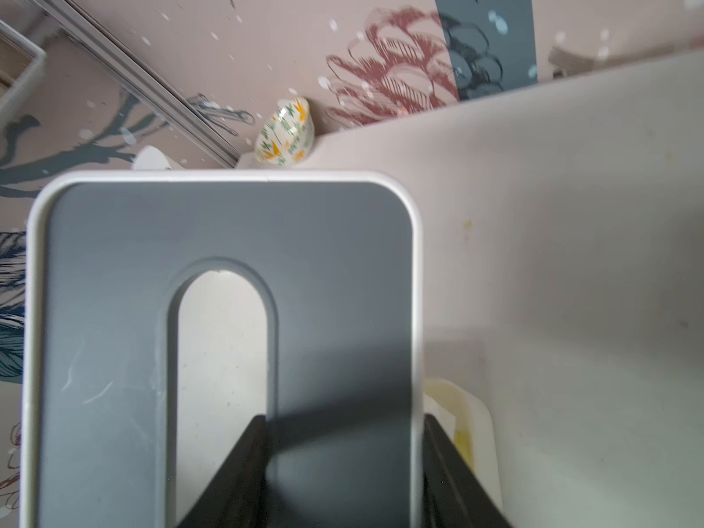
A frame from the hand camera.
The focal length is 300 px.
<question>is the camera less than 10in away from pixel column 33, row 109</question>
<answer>no</answer>
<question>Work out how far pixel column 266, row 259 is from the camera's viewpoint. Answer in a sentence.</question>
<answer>From the lens, pixel column 266, row 259 is about 84mm away.</answer>
